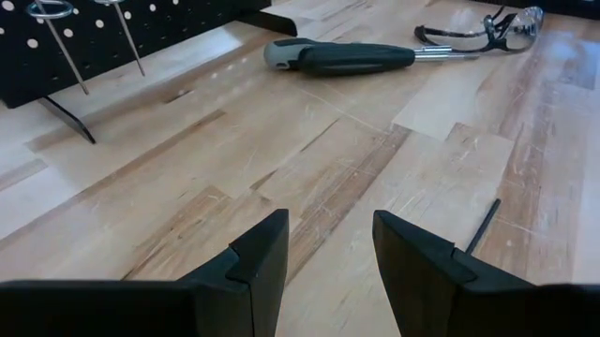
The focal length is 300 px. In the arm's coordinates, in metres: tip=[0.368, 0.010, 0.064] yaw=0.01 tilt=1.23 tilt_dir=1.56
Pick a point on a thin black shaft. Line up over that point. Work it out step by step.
Thin black shaft: pixel (478, 237)
Where the gripper would land: (319, 302)
Error right in the image ~ 0.092 m
Error up in the image ~ 0.035 m
Image right, in the arm's axes = (cos(yaw), sin(yaw)) = (cos(0.01), sin(0.01)) = (1.000, 0.010)
Image up, in the arm's axes = (-sin(yaw), cos(yaw)) = (-0.010, 1.000)
Move = error right * image right + error up * image up = 0.092 * (1.000, 0.010) + 0.035 * (-0.010, 1.000) = (0.092, 0.036) m
New position = tip + move = (0.368, 0.010) + (0.092, 0.036) = (0.460, 0.046) m
Distance to move = sqrt(0.092**2 + 0.036**2) = 0.099 m
Lined up already (within 0.02 m)? 0.099 >= 0.02, so no
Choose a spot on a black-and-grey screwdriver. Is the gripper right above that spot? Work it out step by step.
Black-and-grey screwdriver: pixel (322, 59)
Where the gripper would land: (319, 302)
Error right in the image ~ 0.009 m
Error up in the image ~ 0.213 m
Image right, in the arm's axes = (cos(yaw), sin(yaw)) = (cos(0.01), sin(0.01)) = (1.000, 0.010)
Image up, in the arm's axes = (-sin(yaw), cos(yaw)) = (-0.010, 1.000)
Move = error right * image right + error up * image up = 0.009 * (1.000, 0.010) + 0.213 * (-0.010, 1.000) = (0.007, 0.213) m
New position = tip + move = (0.368, 0.010) + (0.007, 0.213) = (0.375, 0.223) m
Distance to move = sqrt(0.007**2 + 0.213**2) = 0.213 m
Lined up (within 0.02 m)? 0.213 >= 0.02, so no
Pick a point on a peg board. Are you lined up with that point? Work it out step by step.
Peg board: pixel (165, 21)
Where the gripper would land: (319, 302)
Error right in the image ~ -0.145 m
Error up in the image ~ 0.252 m
Image right, in the arm's axes = (cos(yaw), sin(yaw)) = (cos(0.01), sin(0.01)) = (1.000, 0.010)
Image up, in the arm's axes = (-sin(yaw), cos(yaw)) = (-0.010, 1.000)
Move = error right * image right + error up * image up = -0.145 * (1.000, 0.010) + 0.252 * (-0.010, 1.000) = (-0.148, 0.251) m
New position = tip + move = (0.368, 0.010) + (-0.148, 0.251) = (0.220, 0.261) m
Distance to move = sqrt((-0.148)**2 + 0.251**2) = 0.291 m
Lined up (within 0.02 m)? 0.291 >= 0.02, so no
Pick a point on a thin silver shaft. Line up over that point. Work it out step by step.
Thin silver shaft: pixel (80, 80)
Where the gripper would land: (319, 302)
Error right in the image ~ -0.203 m
Error up in the image ~ 0.180 m
Image right, in the arm's axes = (cos(yaw), sin(yaw)) = (cos(0.01), sin(0.01)) = (1.000, 0.010)
Image up, in the arm's axes = (-sin(yaw), cos(yaw)) = (-0.010, 1.000)
Move = error right * image right + error up * image up = -0.203 * (1.000, 0.010) + 0.180 * (-0.010, 1.000) = (-0.205, 0.178) m
New position = tip + move = (0.368, 0.010) + (-0.205, 0.178) = (0.163, 0.188) m
Distance to move = sqrt((-0.205)**2 + 0.178**2) = 0.271 m
Lined up already (within 0.02 m)? 0.271 >= 0.02, so no
